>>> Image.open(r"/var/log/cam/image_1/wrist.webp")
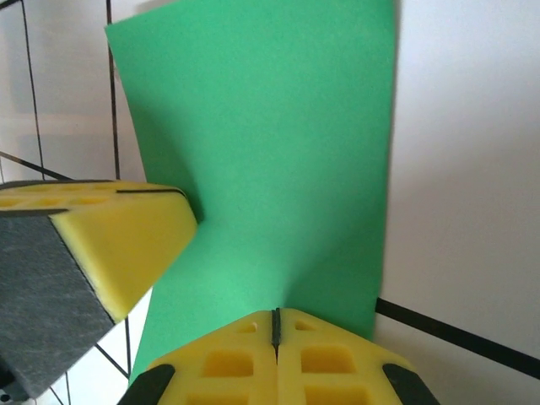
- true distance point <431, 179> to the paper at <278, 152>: 39 millimeters.
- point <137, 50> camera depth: 121 millimeters.
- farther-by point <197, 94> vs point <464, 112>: 43 millimeters.
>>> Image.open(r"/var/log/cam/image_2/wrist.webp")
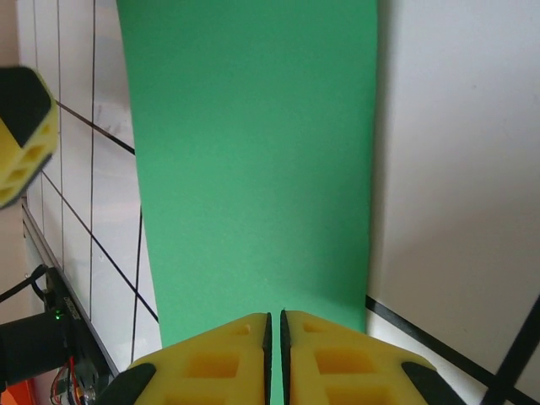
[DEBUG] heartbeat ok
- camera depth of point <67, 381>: 357 millimeters.
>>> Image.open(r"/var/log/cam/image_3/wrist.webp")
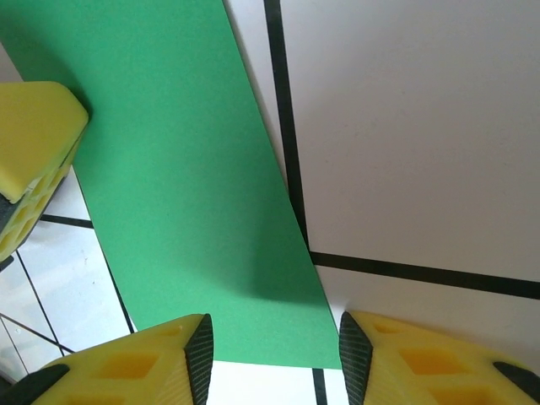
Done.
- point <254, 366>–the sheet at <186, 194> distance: 67 millimeters.
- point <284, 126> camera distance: 80 millimeters.
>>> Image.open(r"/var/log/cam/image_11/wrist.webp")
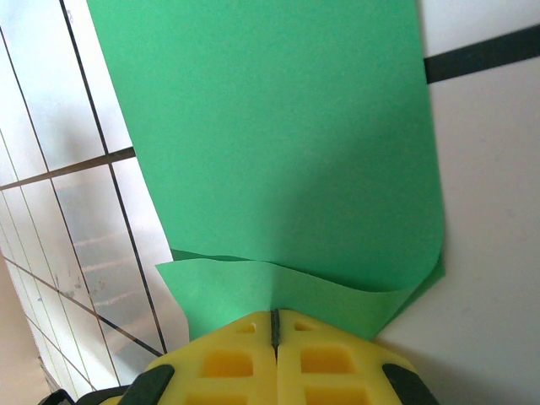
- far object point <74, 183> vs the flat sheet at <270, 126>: Point <74, 183>.
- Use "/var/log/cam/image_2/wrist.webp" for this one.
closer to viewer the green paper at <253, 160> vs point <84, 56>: The green paper at <253, 160>.
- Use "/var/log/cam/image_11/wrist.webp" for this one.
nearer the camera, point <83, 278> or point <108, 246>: Point <108, 246>.
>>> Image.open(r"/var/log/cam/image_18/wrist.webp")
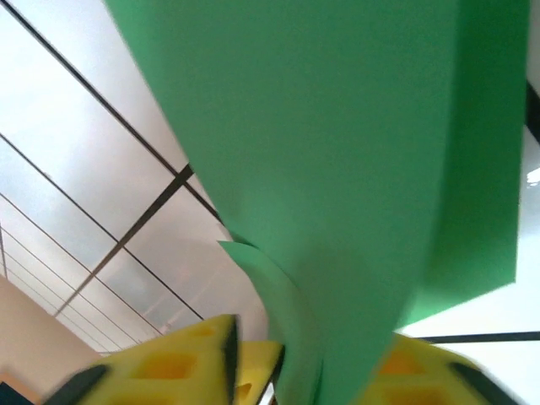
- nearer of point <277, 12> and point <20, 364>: Point <277, 12>.
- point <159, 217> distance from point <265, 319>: 73 millimeters.
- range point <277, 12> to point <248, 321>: 154 millimeters.
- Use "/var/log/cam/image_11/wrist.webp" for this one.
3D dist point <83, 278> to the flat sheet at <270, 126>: 211 millimeters.
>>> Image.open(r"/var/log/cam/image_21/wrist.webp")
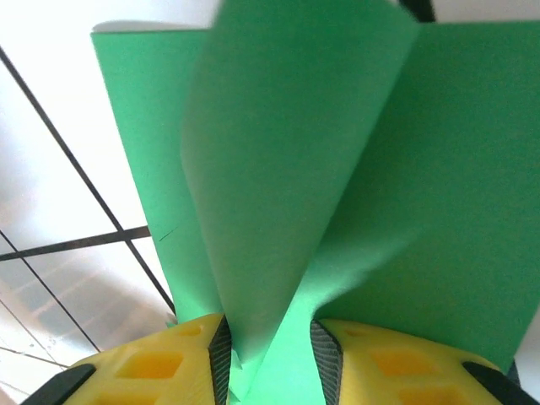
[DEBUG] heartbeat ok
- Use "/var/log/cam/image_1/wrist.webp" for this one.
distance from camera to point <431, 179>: 68 millimeters.
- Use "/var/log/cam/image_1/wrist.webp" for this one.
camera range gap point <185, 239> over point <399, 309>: 32 millimeters.
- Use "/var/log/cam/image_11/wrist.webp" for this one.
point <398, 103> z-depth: 56 millimeters.
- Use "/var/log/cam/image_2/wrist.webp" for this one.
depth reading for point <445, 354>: 90 millimeters.
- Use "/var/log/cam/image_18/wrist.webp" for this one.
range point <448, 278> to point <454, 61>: 58 millimeters.
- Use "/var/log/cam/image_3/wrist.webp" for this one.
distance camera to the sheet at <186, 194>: 106 millimeters.
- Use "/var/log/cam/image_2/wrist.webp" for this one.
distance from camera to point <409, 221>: 93 millimeters.
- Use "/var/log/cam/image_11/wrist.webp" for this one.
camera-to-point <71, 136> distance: 165 millimeters.
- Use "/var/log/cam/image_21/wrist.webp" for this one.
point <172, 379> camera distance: 60 millimeters.
